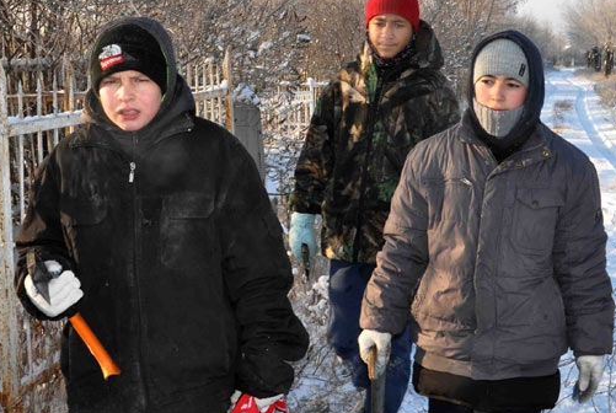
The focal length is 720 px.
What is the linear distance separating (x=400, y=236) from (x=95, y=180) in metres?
1.00

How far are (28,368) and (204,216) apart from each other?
1.89m

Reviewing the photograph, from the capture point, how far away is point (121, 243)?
2.22 metres

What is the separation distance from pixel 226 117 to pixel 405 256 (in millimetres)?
3102

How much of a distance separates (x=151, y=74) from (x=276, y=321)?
2.72ft

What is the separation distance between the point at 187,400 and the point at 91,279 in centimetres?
47

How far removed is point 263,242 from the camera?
2223mm

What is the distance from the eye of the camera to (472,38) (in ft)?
80.1

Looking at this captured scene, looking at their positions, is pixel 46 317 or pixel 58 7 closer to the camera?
pixel 46 317

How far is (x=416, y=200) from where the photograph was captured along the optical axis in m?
2.47

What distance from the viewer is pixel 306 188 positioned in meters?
3.40

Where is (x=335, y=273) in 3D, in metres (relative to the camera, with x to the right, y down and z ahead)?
(0.13, 0.30, 3.26)

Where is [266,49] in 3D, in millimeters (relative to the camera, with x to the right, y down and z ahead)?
(-614, -2340, 10720)

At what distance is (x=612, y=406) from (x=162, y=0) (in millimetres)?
5561

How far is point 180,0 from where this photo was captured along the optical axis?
8.37 metres

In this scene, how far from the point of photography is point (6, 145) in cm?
329

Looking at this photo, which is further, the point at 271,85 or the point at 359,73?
the point at 271,85

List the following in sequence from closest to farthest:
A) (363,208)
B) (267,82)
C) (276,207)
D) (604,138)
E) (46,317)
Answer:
(46,317)
(363,208)
(276,207)
(267,82)
(604,138)

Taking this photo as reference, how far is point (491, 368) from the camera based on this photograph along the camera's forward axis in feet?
7.45

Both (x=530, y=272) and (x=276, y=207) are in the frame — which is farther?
(x=276, y=207)

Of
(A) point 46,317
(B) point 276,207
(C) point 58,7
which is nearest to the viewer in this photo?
(A) point 46,317

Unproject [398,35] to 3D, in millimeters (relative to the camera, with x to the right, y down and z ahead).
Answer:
(401, -756, 3111)

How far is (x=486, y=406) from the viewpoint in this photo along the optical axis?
2310 mm
